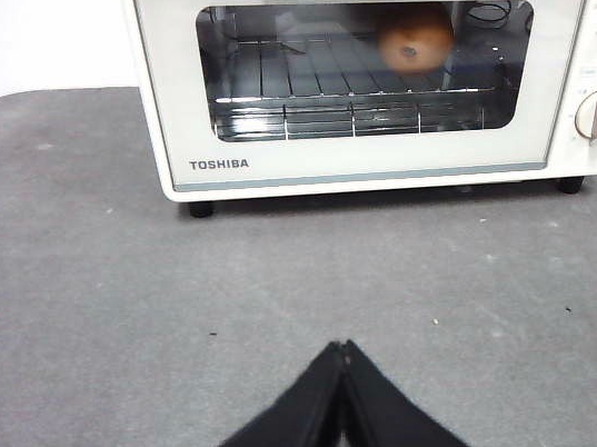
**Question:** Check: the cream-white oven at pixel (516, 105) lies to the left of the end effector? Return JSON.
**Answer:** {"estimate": false}

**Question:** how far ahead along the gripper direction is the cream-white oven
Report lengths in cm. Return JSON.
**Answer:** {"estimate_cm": 28.4}

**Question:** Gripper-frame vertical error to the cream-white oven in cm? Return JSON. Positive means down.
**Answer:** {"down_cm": -4.4}

